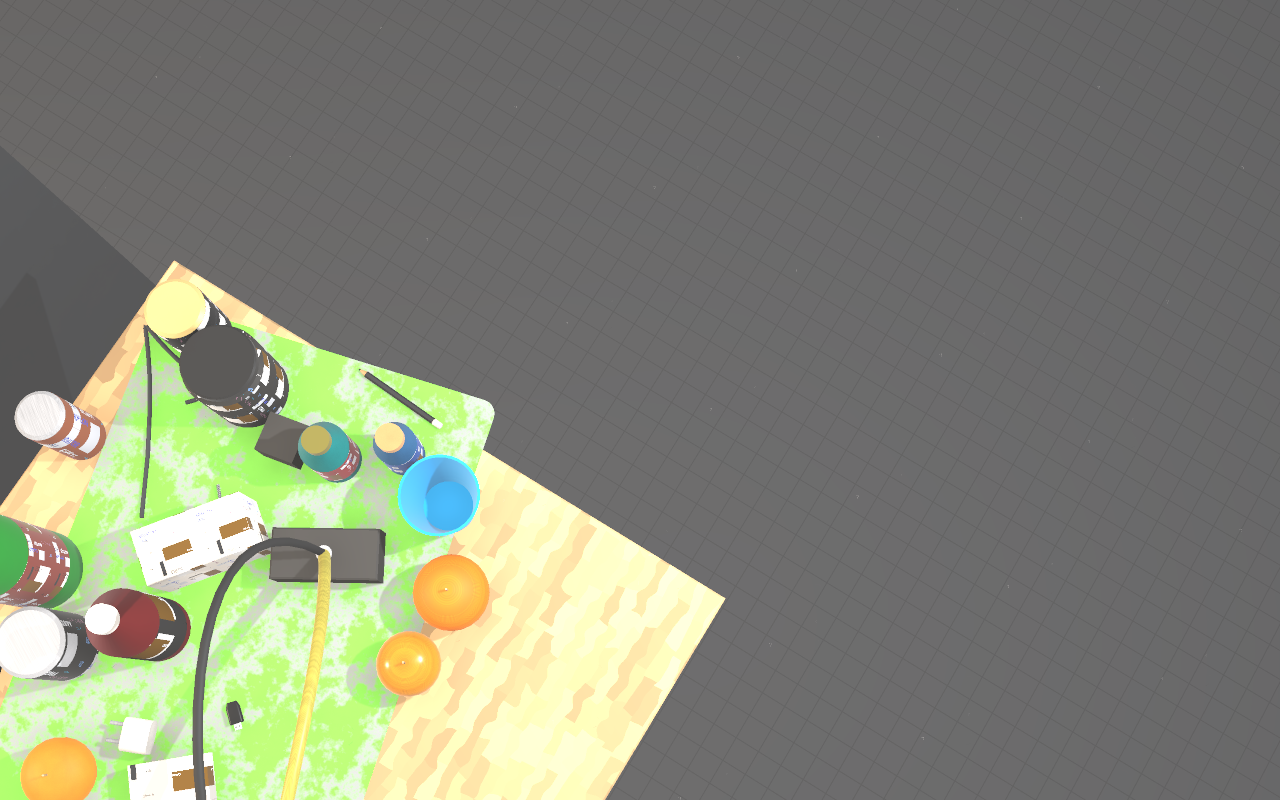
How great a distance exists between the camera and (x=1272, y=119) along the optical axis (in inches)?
110.22

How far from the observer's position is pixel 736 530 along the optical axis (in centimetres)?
263.8

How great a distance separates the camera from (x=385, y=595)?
1.674m

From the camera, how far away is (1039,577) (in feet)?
8.608

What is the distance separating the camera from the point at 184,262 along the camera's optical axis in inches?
107.64

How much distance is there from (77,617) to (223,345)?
1.128ft

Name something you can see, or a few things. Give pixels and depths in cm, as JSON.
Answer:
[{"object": "can", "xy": [60, 425], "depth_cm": 157.9}, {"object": "bottle", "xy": [329, 452], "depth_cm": 159.7}]

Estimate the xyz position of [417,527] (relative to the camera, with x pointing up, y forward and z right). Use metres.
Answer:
(-0.136, 1.602, -0.237)

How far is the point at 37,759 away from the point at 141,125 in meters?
1.531

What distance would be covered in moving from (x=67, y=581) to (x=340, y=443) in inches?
13.40

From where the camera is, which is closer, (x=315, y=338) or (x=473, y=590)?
(x=473, y=590)

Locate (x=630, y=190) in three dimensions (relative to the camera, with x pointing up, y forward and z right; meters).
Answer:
(0.385, 2.766, -0.017)

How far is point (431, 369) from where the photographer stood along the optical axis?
269.5 centimetres

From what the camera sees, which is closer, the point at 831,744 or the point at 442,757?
the point at 442,757

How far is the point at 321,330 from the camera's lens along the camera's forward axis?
2.709m

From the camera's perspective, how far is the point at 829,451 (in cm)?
266.8

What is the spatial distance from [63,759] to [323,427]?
43.7 cm

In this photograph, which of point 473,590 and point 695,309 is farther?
point 695,309
